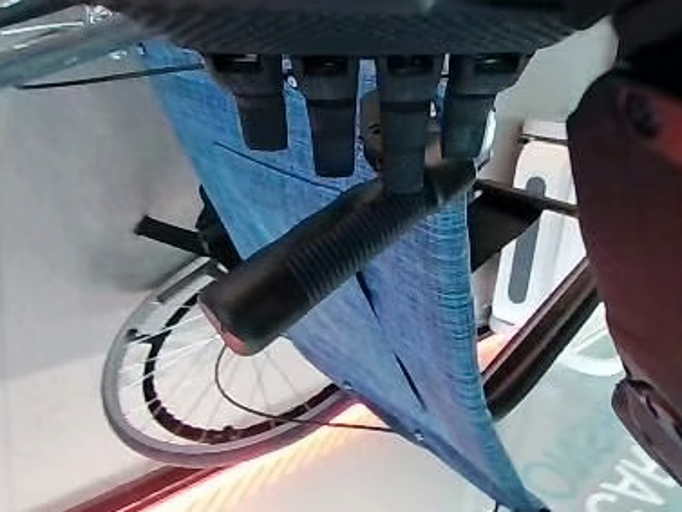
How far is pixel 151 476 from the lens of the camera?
111.3 cm

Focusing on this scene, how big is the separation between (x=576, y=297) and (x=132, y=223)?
0.717 metres

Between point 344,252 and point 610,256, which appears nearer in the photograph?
point 610,256

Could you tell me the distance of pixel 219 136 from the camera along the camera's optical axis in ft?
1.429

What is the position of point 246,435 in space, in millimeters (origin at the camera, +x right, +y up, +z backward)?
(-119, -226, -714)

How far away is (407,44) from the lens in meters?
0.075

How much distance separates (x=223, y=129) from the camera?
0.418m

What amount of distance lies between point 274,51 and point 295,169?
27.8 cm

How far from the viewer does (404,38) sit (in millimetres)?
74

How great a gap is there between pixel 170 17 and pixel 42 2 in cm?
48.3

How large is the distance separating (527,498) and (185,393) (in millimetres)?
562

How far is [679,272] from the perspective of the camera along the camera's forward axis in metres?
0.063

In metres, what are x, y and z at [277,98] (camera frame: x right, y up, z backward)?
(-0.016, 0.040, -0.137)

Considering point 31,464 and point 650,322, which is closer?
point 650,322

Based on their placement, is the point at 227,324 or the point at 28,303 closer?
the point at 227,324

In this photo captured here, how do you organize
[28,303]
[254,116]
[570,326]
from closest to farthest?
1. [254,116]
2. [570,326]
3. [28,303]

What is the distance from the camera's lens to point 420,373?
43.0cm

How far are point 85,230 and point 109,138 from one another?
0.153 m

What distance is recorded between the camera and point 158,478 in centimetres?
112.1

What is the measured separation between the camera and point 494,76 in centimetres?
11.4

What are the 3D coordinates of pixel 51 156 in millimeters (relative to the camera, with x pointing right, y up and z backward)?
(-431, 150, -833)

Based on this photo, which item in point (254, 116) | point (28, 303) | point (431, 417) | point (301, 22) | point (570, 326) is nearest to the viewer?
point (301, 22)

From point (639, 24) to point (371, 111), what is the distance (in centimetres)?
15.7
